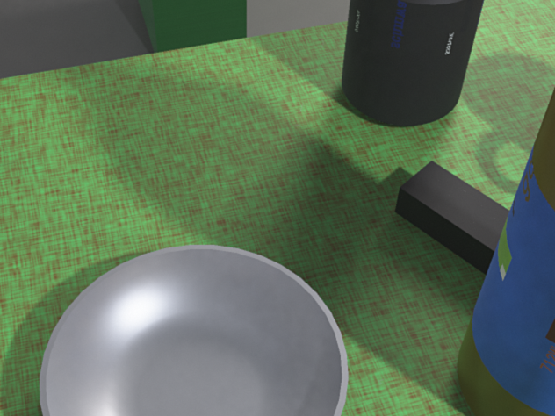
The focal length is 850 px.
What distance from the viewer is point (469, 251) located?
0.482m

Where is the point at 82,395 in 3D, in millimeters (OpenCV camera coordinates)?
(-95, 91, 413)

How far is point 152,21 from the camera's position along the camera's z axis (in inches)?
74.32

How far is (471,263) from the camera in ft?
1.597

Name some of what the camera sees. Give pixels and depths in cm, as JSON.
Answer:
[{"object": "bowl", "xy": [194, 369], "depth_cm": 43.5}, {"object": "block", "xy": [453, 214], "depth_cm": 48.2}]

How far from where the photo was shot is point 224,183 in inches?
20.60

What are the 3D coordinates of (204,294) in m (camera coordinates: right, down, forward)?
(-0.039, 0.046, 0.455)

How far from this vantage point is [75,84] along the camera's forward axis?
1.899 ft

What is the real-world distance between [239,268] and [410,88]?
0.166 metres

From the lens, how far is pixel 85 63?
1958 mm

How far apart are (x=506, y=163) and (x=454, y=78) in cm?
6.3

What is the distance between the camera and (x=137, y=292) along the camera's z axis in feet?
1.466

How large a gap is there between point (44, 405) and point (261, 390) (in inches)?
4.18

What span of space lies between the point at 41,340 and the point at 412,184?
22.5 centimetres

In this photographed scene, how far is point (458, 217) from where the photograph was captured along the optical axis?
481mm
